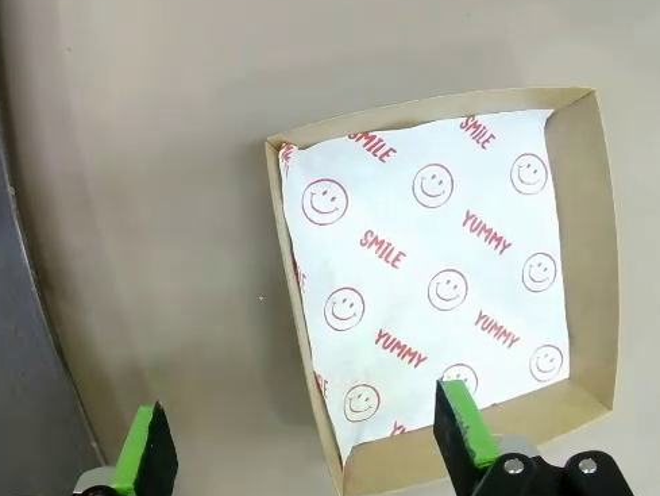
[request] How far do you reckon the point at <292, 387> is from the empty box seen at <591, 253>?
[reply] 0.144 m
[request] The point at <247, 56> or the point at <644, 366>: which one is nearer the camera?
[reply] the point at <247, 56>
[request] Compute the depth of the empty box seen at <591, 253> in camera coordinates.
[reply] 0.195 m
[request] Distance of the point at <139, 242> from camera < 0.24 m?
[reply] yes
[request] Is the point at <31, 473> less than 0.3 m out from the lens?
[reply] yes
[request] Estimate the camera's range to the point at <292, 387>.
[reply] 0.203 m
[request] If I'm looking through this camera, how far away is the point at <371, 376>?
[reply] 0.207 m
